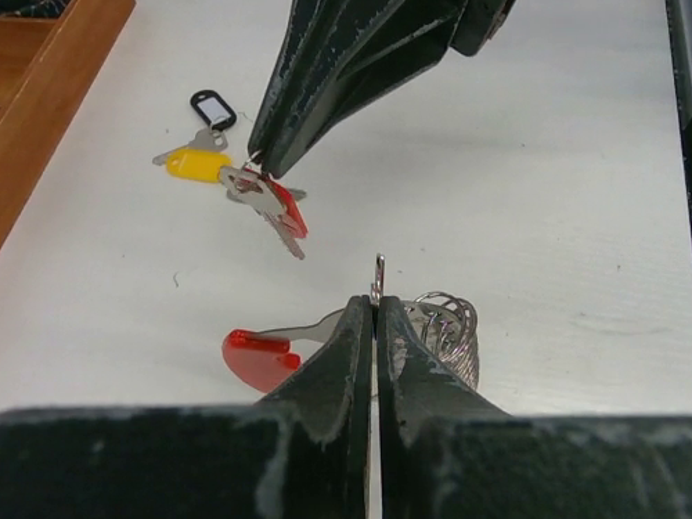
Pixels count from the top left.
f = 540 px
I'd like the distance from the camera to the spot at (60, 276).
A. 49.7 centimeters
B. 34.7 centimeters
B
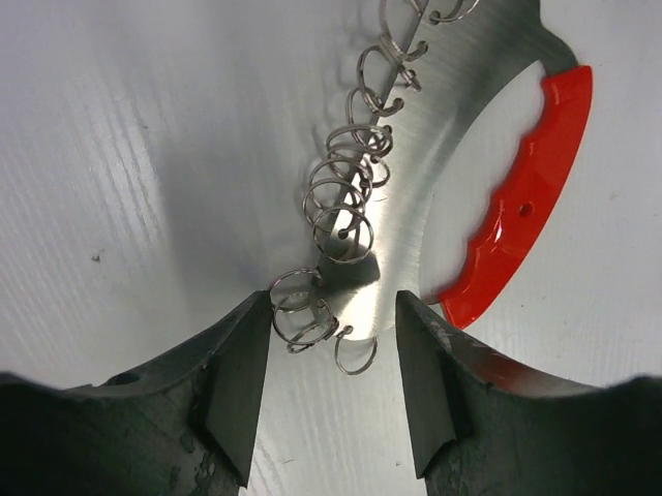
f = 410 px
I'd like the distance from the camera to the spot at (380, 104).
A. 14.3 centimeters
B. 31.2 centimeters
A
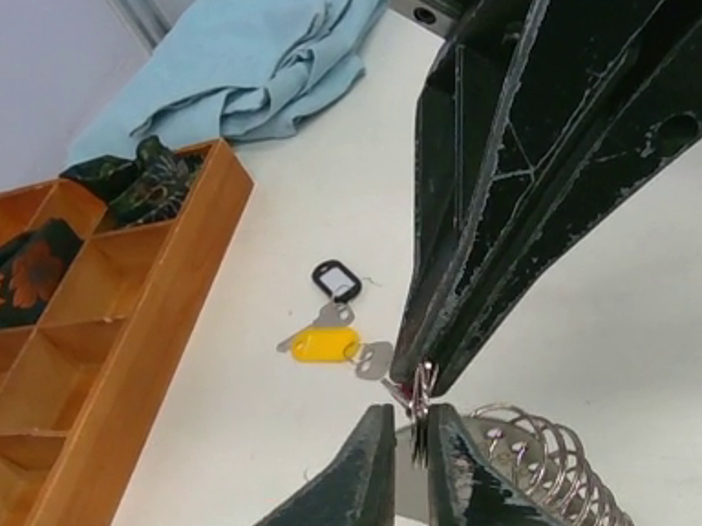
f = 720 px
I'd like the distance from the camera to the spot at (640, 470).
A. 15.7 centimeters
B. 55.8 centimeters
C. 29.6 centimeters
C
